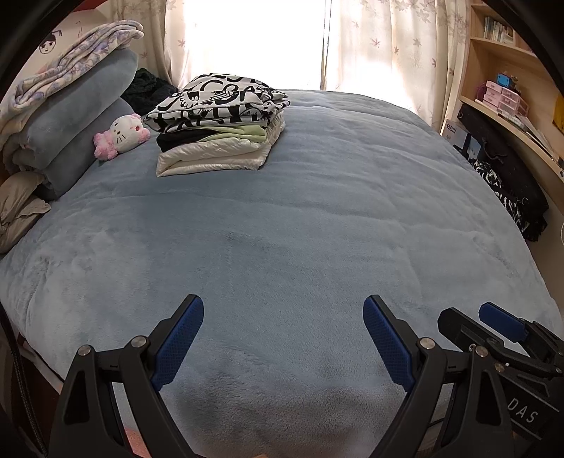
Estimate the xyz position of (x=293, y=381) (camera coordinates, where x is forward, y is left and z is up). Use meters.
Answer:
(0.190, -0.013, -0.149)

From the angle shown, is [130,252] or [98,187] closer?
[130,252]

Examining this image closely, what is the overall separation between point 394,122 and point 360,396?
3.205 ft

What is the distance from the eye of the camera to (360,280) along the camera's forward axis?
10.95 inches

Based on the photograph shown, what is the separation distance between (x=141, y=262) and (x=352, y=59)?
58.90 inches

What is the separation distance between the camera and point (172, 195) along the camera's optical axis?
16.05 inches

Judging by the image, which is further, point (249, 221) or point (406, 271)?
point (249, 221)

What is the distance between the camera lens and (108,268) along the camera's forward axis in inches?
11.04

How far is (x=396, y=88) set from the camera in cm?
97.6

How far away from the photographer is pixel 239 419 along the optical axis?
0.159 m

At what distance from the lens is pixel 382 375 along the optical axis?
0.612 feet

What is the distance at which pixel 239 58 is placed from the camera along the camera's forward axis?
113.5cm

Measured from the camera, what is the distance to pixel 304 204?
1.265 ft

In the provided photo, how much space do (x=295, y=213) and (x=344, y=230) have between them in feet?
0.290

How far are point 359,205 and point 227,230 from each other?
0.799ft

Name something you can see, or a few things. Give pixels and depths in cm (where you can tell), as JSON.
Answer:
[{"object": "wooden shelf", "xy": [533, 87]}, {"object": "beige pillow", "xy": [18, 208]}, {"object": "blue fleece bed cover", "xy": [300, 219], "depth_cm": 36.0}, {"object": "pink-and-white plush cat", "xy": [122, 136], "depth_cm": 54.9}]

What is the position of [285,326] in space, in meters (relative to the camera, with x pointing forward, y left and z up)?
(0.236, -0.005, -0.102)

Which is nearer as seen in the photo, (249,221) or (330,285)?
(330,285)
